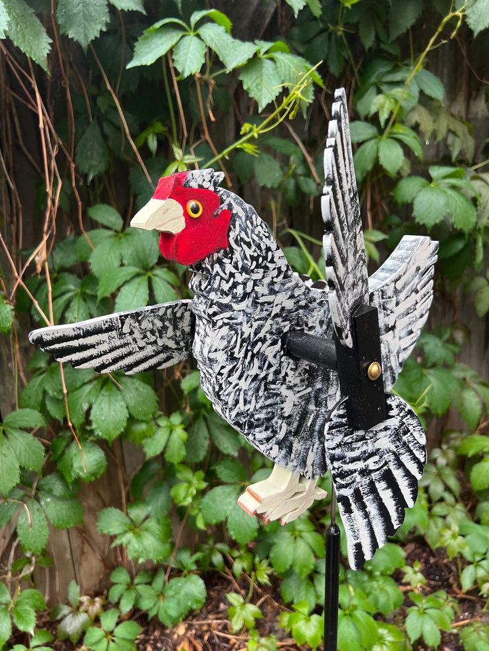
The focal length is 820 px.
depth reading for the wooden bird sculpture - 76.2cm
